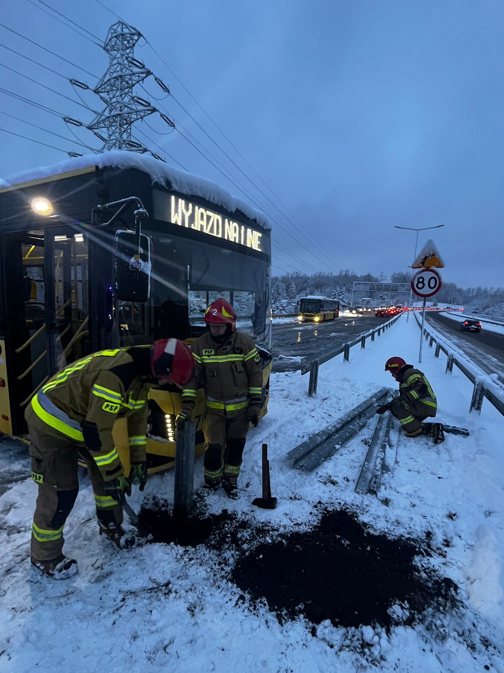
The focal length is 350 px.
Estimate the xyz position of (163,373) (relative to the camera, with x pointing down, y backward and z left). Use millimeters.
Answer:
(305, -2790, 702)

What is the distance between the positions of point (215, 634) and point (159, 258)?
132 inches

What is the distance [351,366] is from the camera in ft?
38.7

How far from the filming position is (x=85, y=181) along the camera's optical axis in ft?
12.4

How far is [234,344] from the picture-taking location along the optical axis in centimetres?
391

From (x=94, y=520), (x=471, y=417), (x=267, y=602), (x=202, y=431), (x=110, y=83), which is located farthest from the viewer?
(x=110, y=83)

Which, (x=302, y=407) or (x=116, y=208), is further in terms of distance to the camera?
(x=302, y=407)

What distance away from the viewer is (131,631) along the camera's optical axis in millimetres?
2318

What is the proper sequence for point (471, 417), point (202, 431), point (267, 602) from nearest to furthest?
point (267, 602), point (202, 431), point (471, 417)

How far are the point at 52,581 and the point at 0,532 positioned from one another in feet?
3.36

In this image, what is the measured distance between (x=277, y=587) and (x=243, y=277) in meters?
3.95

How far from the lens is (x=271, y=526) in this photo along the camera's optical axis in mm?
3469

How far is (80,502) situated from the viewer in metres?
3.80

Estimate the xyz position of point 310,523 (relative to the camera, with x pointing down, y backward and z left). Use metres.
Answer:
(1.97, -3.53, -0.61)

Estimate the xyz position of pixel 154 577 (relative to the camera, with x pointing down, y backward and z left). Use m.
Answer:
(2.01, -2.79, 0.81)

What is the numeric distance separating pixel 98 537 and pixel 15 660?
3.68 ft

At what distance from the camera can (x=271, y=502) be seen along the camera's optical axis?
381cm

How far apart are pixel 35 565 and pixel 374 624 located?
276 centimetres

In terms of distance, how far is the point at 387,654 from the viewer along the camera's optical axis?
7.22ft

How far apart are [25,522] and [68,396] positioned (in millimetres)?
1810

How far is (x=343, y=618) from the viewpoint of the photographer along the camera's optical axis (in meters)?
2.44

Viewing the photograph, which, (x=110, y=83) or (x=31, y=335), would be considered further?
(x=110, y=83)

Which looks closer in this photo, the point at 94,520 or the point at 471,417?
the point at 94,520
